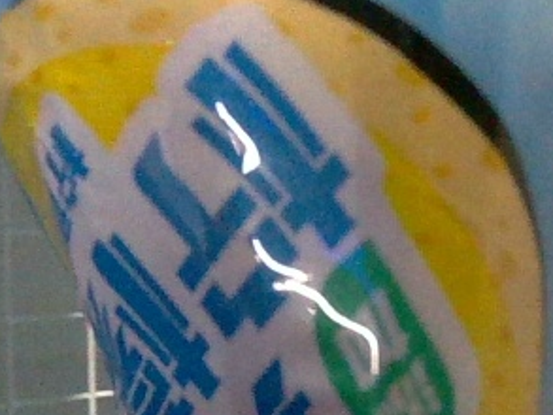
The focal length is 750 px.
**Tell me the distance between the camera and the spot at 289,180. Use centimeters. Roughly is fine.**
6

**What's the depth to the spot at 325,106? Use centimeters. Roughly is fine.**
6

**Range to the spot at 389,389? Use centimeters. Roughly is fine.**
6

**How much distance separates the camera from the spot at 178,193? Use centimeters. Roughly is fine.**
6

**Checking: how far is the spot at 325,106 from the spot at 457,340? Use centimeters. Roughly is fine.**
2

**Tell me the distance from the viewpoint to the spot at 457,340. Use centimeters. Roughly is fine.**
6

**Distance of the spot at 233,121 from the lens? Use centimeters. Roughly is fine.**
6

